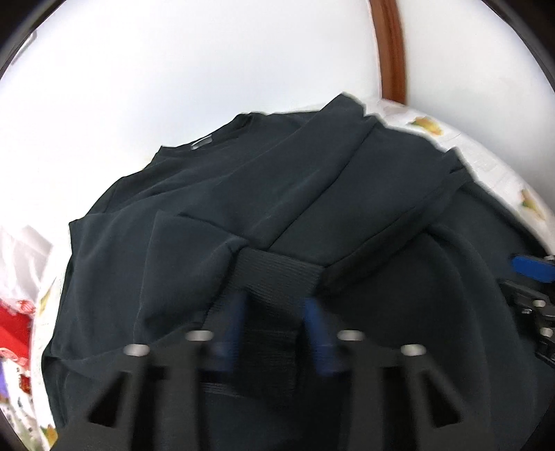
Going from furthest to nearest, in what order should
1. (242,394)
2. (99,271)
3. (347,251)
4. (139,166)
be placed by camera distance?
(139,166) > (99,271) > (347,251) > (242,394)

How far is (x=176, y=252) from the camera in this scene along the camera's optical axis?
0.148 meters

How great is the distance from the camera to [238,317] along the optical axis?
9.2 centimetres

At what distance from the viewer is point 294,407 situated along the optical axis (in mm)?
85

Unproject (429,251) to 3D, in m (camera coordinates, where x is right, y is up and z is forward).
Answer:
(0.108, -0.009, 0.120)

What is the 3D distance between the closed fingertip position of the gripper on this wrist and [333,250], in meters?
0.054

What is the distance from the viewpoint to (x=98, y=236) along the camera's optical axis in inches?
8.17

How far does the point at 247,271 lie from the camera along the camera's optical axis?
13.2cm

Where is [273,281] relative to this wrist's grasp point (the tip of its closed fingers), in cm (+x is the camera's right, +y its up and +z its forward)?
(-0.1, 0.9, -0.6)

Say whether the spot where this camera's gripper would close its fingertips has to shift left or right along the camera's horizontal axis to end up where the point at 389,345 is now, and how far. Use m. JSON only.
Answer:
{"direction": "right", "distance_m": 0.063}

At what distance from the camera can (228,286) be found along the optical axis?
13.4cm

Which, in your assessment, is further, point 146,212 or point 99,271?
point 146,212

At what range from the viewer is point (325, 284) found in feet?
0.427

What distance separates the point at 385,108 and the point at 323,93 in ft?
0.492

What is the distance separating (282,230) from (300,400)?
12.6 centimetres

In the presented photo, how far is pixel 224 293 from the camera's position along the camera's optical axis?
0.437 ft

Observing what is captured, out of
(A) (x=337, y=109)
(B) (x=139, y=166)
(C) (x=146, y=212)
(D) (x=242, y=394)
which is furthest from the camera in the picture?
(B) (x=139, y=166)

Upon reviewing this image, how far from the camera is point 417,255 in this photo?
0.123m

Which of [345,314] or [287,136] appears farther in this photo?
[287,136]

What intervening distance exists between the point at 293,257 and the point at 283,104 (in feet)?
1.296

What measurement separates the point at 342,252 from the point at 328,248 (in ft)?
0.037

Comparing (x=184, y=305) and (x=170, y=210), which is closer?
(x=184, y=305)

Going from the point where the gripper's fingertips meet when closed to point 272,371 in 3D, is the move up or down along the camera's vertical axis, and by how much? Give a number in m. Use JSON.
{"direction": "down", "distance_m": 0.037}

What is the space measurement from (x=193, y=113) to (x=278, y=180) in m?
0.276

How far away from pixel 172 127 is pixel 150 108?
6.4 cm

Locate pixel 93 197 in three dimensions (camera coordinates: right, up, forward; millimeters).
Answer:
(-406, 92, 341)

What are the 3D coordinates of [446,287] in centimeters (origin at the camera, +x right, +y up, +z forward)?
(10.9, -3.1, 10.1)
